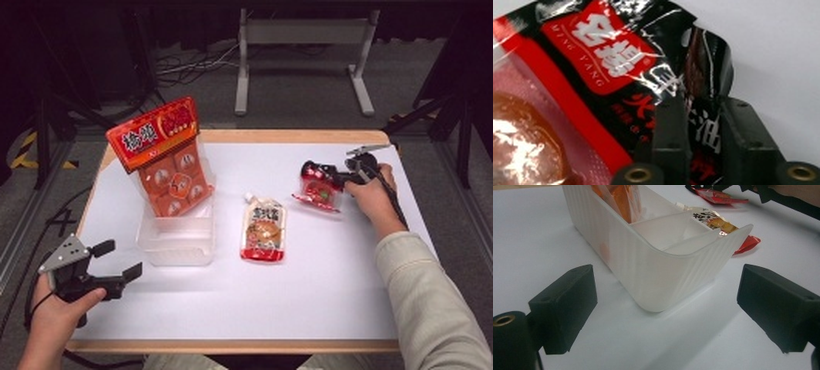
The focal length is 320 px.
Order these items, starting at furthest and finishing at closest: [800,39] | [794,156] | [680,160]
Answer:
[800,39], [794,156], [680,160]

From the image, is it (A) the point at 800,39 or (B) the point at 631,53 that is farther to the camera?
(A) the point at 800,39

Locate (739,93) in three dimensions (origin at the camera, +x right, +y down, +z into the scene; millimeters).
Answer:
(32, 1, 123)

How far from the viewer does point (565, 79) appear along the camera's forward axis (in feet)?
0.329

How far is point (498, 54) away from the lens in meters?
0.121

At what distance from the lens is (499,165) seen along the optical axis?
0.093 meters

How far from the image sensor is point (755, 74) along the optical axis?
12.6 cm

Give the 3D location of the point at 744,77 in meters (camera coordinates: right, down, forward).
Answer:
(0.036, -0.006, 0.126)

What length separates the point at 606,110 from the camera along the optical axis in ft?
0.287

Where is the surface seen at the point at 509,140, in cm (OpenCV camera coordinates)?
(-4.3, 1.4, 9.6)

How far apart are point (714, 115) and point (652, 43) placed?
28 mm

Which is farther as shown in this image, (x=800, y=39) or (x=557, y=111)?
(x=800, y=39)

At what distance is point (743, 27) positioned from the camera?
0.139 meters

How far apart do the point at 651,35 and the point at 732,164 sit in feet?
0.148

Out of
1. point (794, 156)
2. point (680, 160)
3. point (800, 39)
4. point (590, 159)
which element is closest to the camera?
point (680, 160)

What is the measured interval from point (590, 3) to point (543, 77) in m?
0.030

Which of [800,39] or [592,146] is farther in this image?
[800,39]

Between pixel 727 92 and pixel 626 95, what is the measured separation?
1.60 inches

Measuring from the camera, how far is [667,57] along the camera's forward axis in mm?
93

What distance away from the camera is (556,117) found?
103 mm

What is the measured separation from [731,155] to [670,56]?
3.4 cm

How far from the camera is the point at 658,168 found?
0.064 metres
